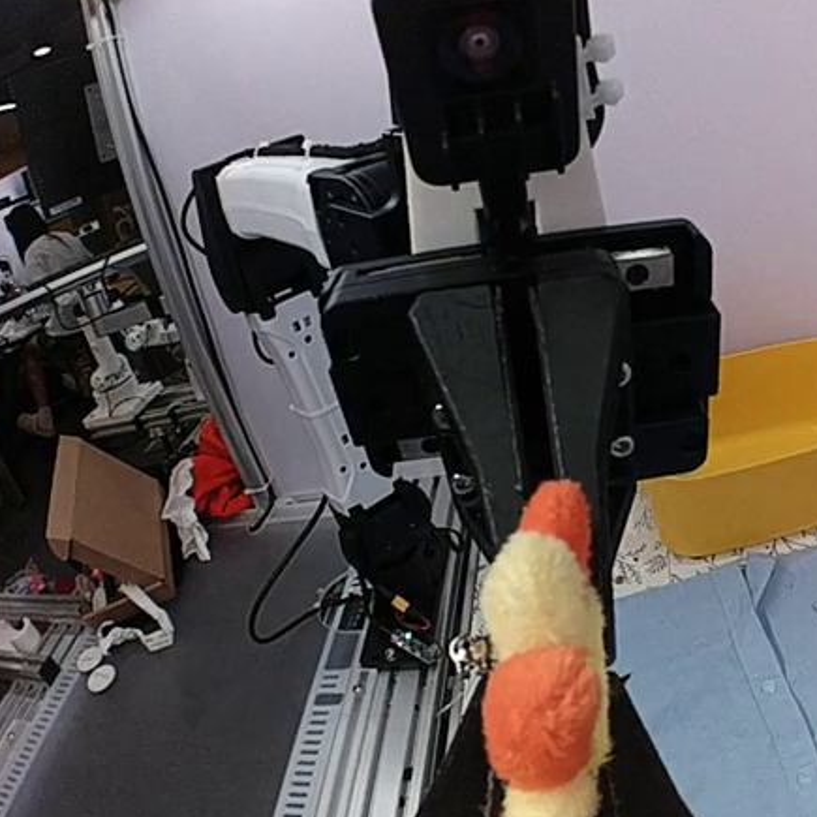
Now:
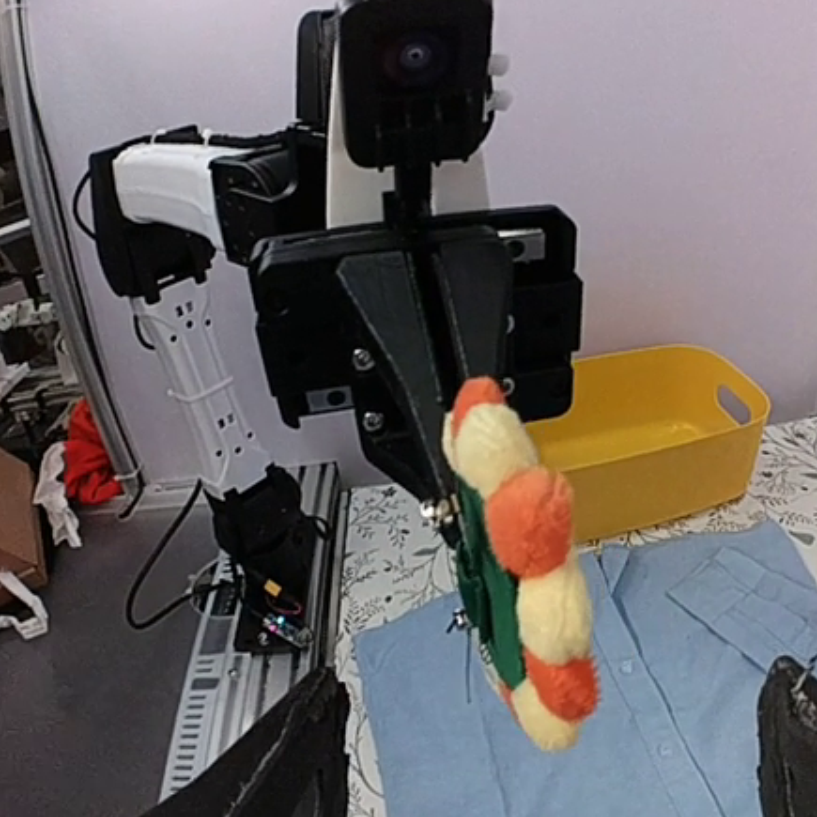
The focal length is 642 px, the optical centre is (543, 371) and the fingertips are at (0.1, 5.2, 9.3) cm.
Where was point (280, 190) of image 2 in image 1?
[381, 204]
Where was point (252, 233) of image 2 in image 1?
[353, 252]
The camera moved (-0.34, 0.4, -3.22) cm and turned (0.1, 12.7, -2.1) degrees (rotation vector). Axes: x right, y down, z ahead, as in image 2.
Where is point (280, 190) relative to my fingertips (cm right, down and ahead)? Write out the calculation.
Match in image 1: (381, 204)
Lens distortion: too large to triangulate
Depth by eye: about 26.6 cm
Right of the camera: about -11.9 cm
Down from the camera: about -8.2 cm
Offset = (right, down, depth) - fingertips = (-11.9, -8.2, 26.6) - (0.1, 5.2, 9.3) = (-12.0, -13.4, 17.3) cm
Is that point where the fingertips would close? no
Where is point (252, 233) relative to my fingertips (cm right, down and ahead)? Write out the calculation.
Match in image 1: (353, 252)
Lens distortion: too large to triangulate
Depth by eye: about 27.8 cm
Right of the camera: about -13.8 cm
Down from the camera: about -6.5 cm
Offset = (right, down, depth) - fingertips = (-13.8, -6.5, 27.8) - (0.1, 5.2, 9.3) = (-13.9, -11.7, 18.5) cm
Is that point where the fingertips would close? no
